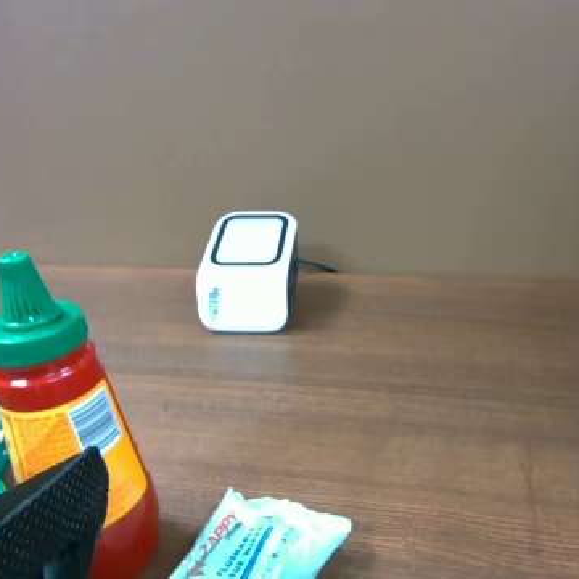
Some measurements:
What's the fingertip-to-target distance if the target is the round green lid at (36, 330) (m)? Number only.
0.186
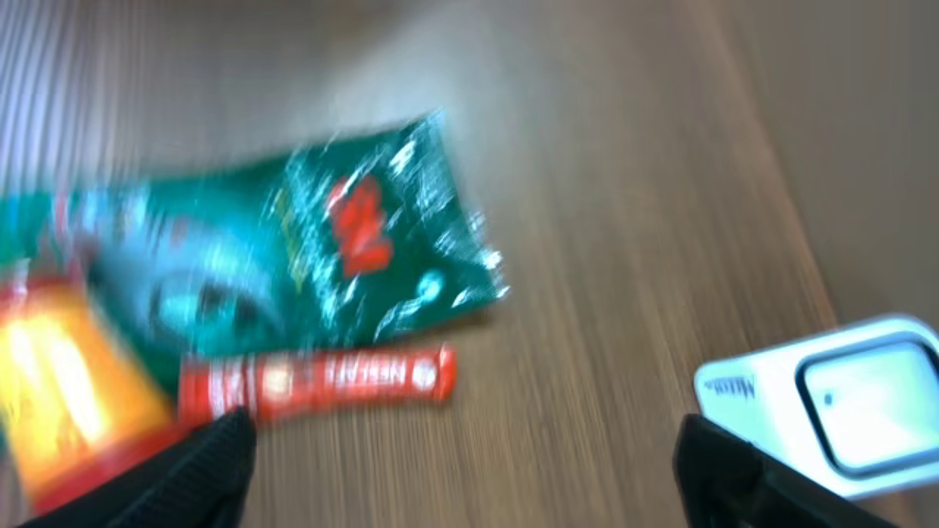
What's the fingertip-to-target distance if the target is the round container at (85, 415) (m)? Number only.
0.203
